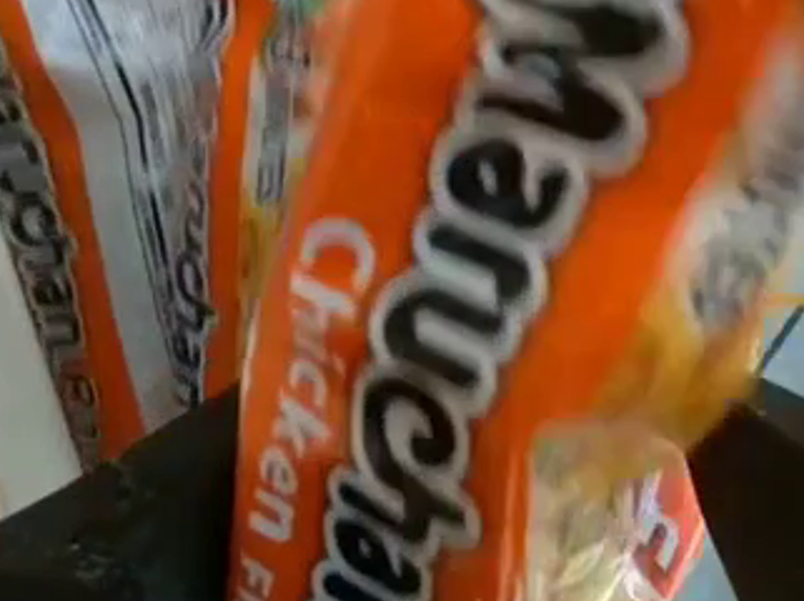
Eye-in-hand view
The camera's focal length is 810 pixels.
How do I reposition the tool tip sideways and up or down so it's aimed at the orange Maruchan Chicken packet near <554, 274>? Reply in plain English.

0.1 cm right and 3.2 cm up should do it.

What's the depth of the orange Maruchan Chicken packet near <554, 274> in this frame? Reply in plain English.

6.3 cm.

